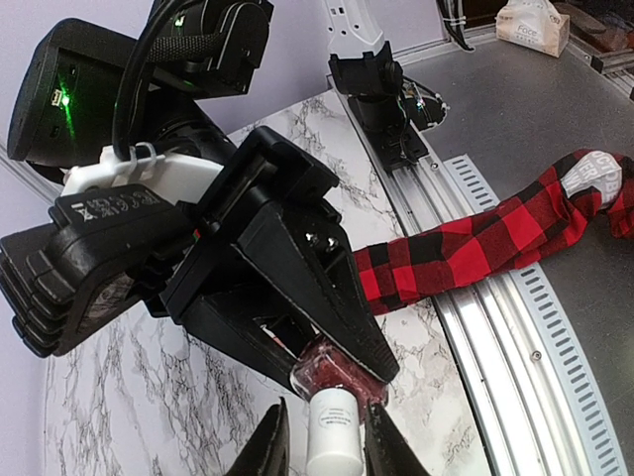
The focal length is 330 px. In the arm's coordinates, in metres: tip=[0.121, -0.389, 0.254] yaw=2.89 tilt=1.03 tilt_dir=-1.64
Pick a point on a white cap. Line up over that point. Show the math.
White cap: pixel (333, 423)
Going straight down, the gripper lands at: (326, 419)
Gap right in the picture ≈ 0.005 m
Gap up in the picture ≈ -0.002 m
Picture right, in the arm's axes = (cos(yaw), sin(yaw)) = (cos(2.89), sin(2.89)) = (-0.969, 0.249)
Picture up, in the arm's axes = (-sin(yaw), cos(yaw)) = (-0.249, -0.969)
Move = gap right * picture right + gap up * picture up = 0.005 * (-0.969, 0.249) + (-0.002) * (-0.249, -0.969) = (-0.004, 0.003) m
Target = tip + move = (0.121, -0.389) + (-0.004, 0.003) = (0.117, -0.386) m
Length of the move = sqrt((-0.004)^2 + 0.003^2) = 0.005 m
Lined up before moving (within 0.02 m)? 0.005 < 0.02, so yes
